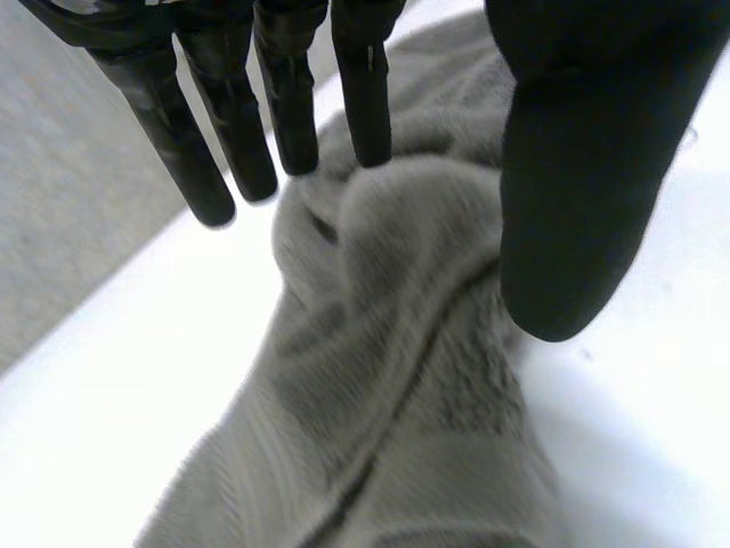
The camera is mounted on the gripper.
[INFO] the point at (678, 190) depth estimate: 12.4 inches
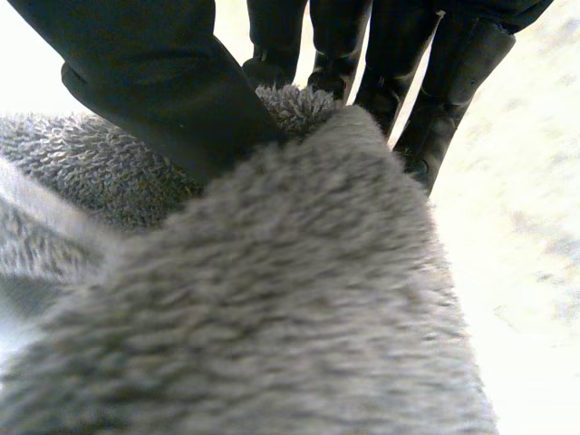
[INFO] the point at (487, 310) depth estimate: 23.9 inches
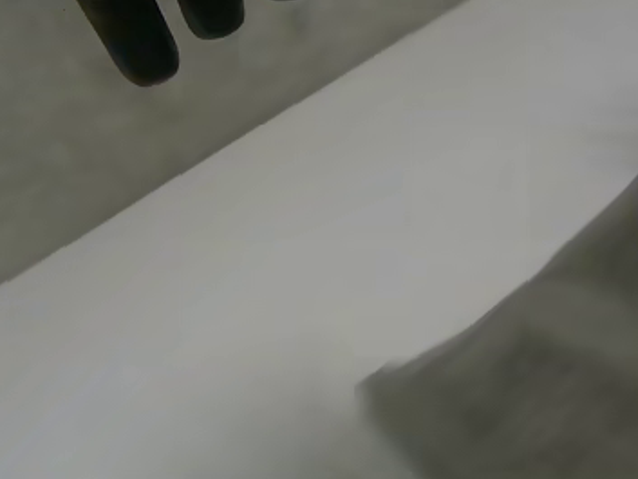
[INFO] the point at (356, 91) depth estimate: 27.4 inches
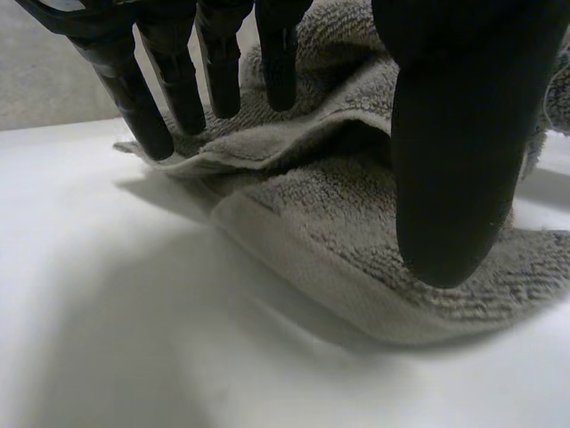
[INFO] the point at (67, 53) depth estimate: 21.1 inches
